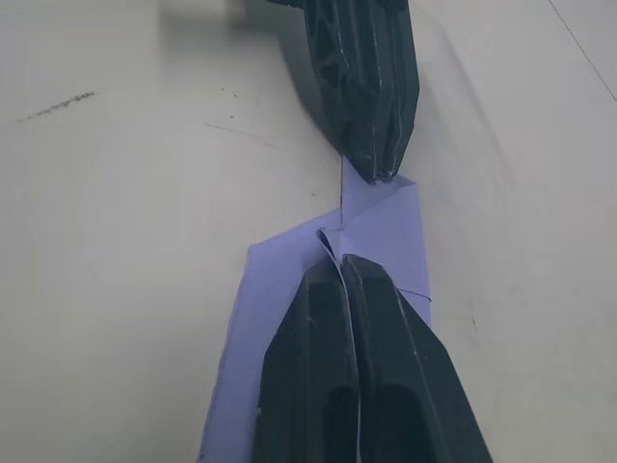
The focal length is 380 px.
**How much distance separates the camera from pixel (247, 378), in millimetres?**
82 millimetres.

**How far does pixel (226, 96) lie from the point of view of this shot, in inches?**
5.0 inches.

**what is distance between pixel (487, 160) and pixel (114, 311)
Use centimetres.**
14.7 centimetres.

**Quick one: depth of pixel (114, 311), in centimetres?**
8.8 centimetres.

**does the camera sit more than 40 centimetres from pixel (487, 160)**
No.

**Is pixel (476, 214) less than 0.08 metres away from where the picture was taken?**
No.

